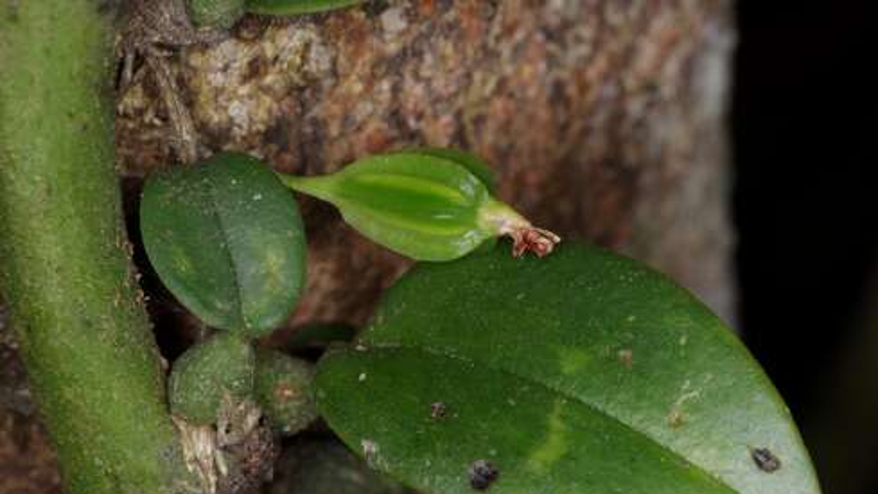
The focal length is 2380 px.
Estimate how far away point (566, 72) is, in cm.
17.8
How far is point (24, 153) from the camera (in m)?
0.141
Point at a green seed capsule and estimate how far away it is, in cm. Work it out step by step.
Pixel: (422, 203)
Opposite edges: (282, 178), (555, 236)
Size in pixels = sqrt((555 - 282)^2 + (236 - 178)^2) = 279 px
True size ≈ 1.8 cm
Distance from the camera = focal length * true size / size in pixels = 2380 * 1.8 / 279 = 15.4 cm
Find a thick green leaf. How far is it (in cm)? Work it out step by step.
Pixel: (579, 406)
Opposite edges: (334, 349), (816, 485)
Size in pixels = sqrt((816 - 334)^2 + (485 - 349)^2) = 501 px
True size ≈ 3.1 cm
Distance from the camera = focal length * true size / size in pixels = 2380 * 3.1 / 501 = 14.7 cm
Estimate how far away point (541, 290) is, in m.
0.151
